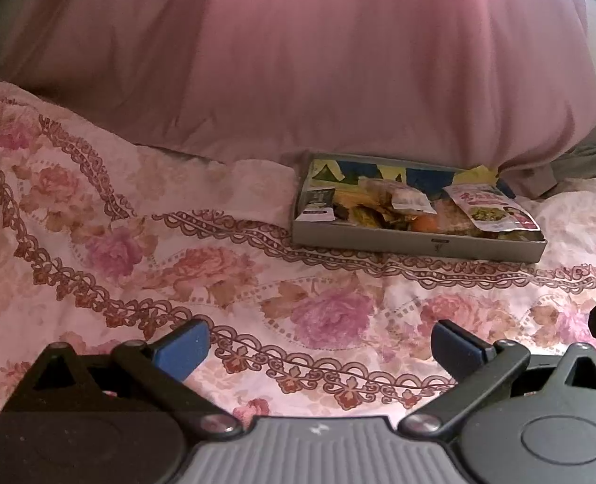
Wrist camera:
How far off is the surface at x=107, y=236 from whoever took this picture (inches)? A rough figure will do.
16
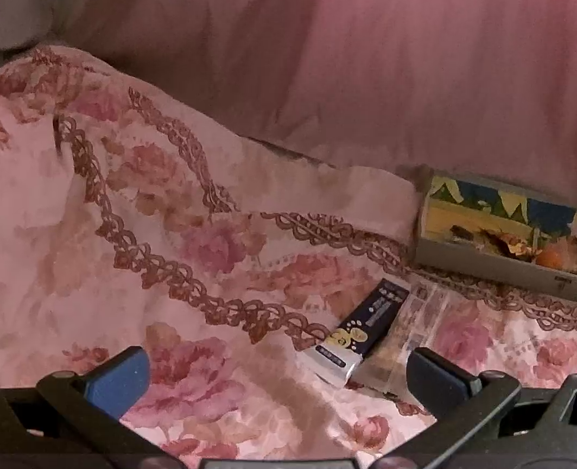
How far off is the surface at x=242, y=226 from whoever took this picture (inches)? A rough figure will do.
19
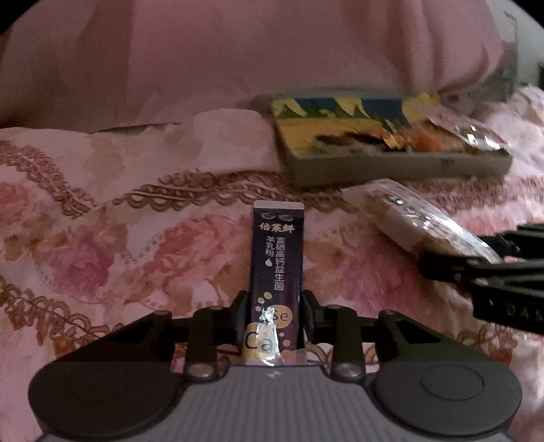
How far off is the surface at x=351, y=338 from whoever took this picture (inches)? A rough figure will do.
3
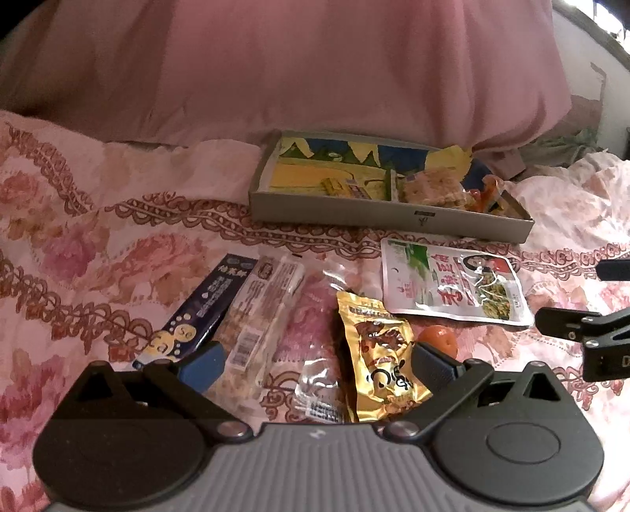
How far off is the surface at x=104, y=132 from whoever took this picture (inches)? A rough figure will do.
20
